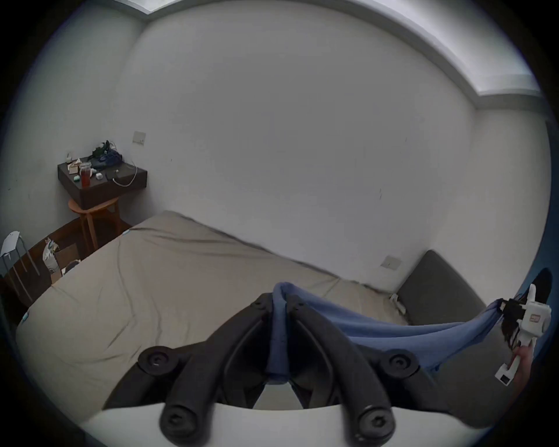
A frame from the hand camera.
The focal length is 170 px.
the surface at (193, 124) z-depth (inches): 33.1
closer to viewer the surface at (275, 214) vs the surface at (246, 278): surface at (246, 278)
measured depth of the surface at (208, 280) (inches): 28.0
range to the surface at (336, 116) (inches): 29.6
